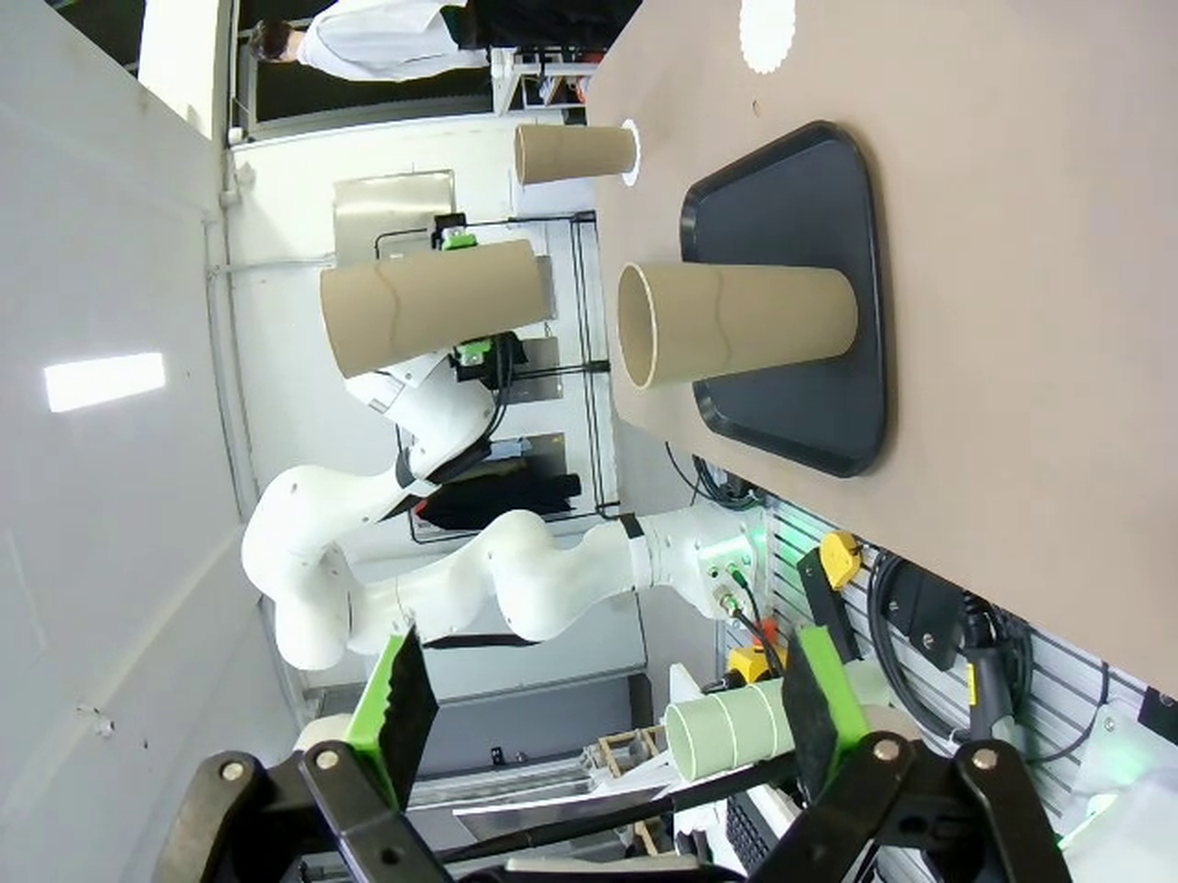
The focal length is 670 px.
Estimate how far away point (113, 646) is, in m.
2.096
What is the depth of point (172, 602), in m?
2.714
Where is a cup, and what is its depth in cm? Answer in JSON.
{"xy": [692, 321], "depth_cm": 40.3}
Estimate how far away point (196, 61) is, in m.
3.333
